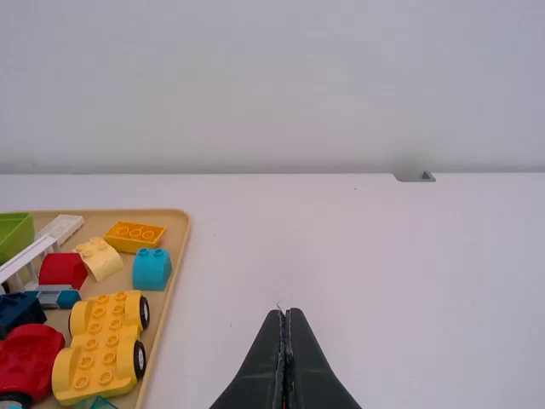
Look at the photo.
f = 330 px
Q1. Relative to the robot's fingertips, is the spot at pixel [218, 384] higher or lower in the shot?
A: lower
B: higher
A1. A

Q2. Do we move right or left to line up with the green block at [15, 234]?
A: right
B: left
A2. B

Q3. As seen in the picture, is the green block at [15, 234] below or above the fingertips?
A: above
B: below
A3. A

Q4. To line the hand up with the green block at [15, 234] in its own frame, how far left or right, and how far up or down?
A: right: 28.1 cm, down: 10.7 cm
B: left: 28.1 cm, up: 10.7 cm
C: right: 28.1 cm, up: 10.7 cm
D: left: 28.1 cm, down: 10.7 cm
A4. D

